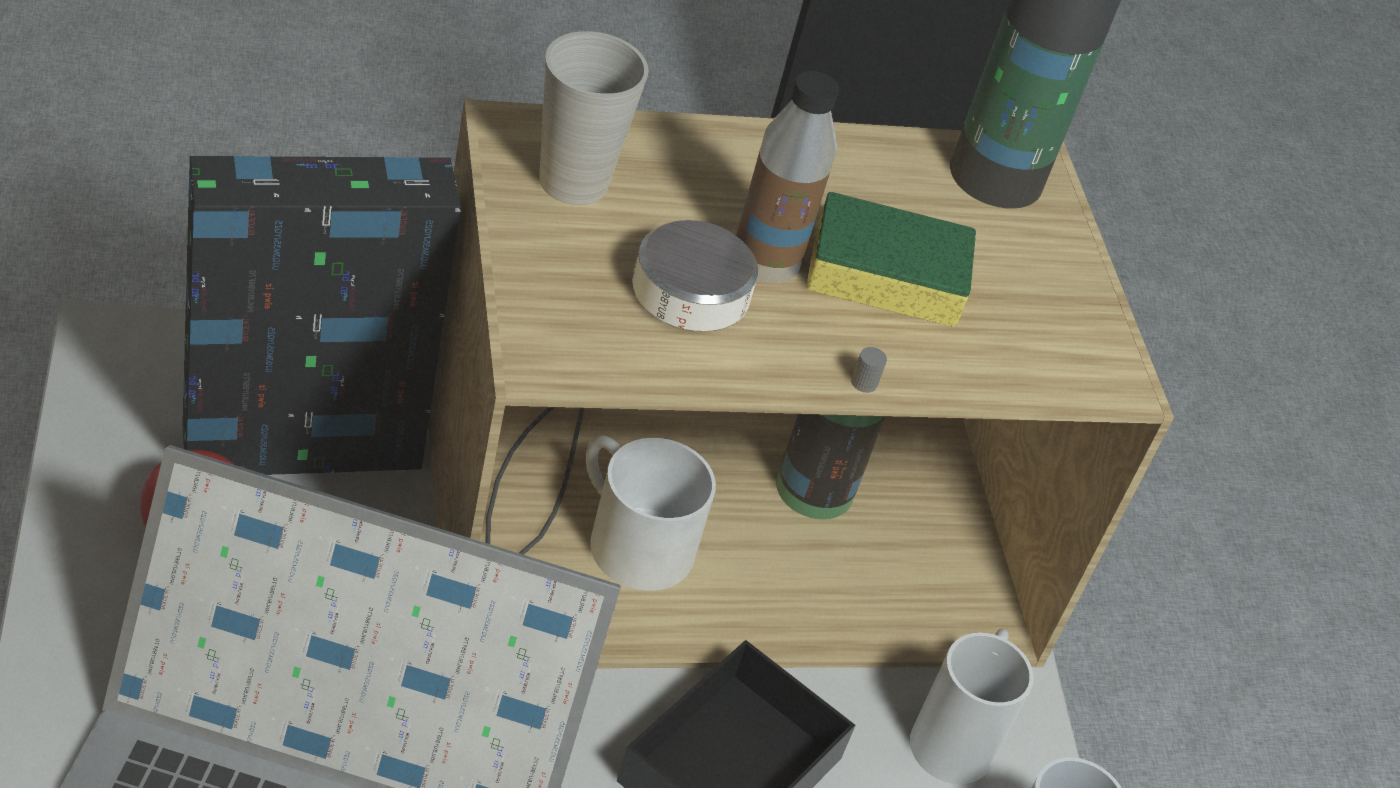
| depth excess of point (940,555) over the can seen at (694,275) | 31 cm |
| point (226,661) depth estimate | 147 cm |
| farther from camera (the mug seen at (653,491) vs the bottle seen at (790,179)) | The mug |
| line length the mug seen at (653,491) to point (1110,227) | 168 cm |
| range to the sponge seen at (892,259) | 149 cm |
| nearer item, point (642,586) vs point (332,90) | Point (642,586) |
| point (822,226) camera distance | 150 cm |
